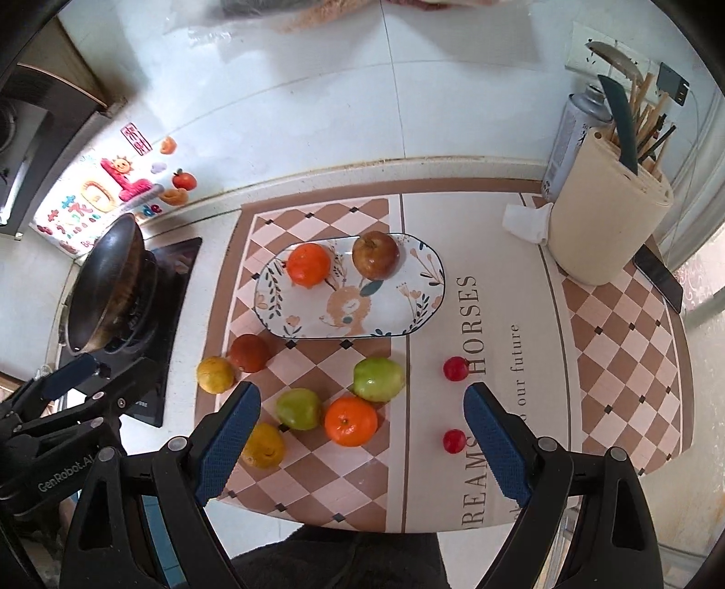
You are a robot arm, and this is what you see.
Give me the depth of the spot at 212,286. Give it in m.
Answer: 0.479 metres.
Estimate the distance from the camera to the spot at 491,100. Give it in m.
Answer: 0.329 metres.
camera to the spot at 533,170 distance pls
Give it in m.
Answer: 0.433 metres.
